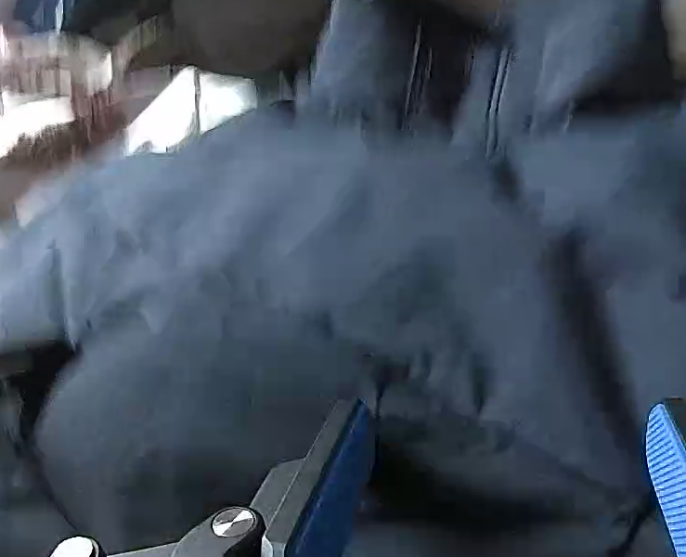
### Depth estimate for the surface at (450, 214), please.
17.6 cm

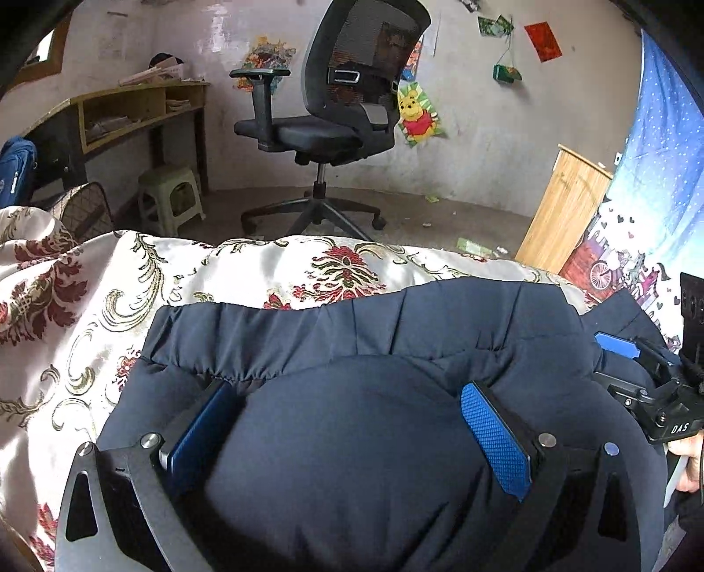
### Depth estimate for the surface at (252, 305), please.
23.1 cm

